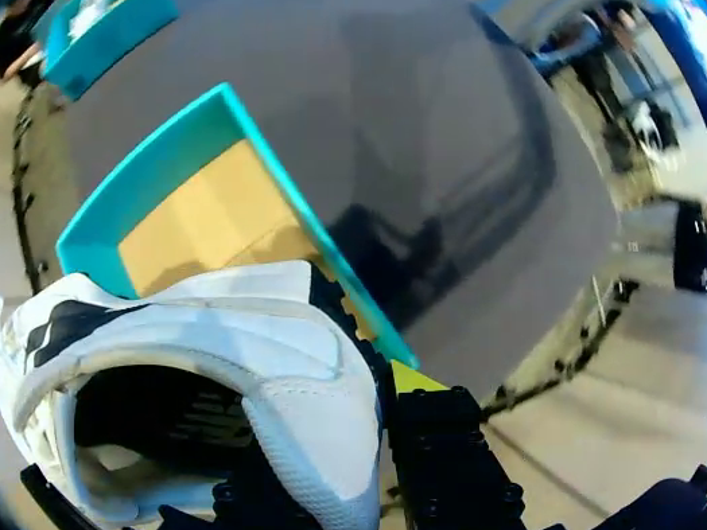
**depth of the point at (314, 81)
Measure in cm. Digits only.**
39.2

**In this picture, how far from the camera is the point at (356, 18)? Measure in cm. Digits only.**
39.9

**what depth is the point at (563, 451) at
Measure in cm. Digits only.**
74.7

**Tell me if the point at (492, 175) is nearer to the camera than 30 centimeters. Return a boolean.**
false

**I'm checking: the point at (597, 195) further than 80 centimeters from the camera? Return a boolean.**
false

**Depth reading at the point at (505, 183)? Measure in cm. Digits only.**
43.9

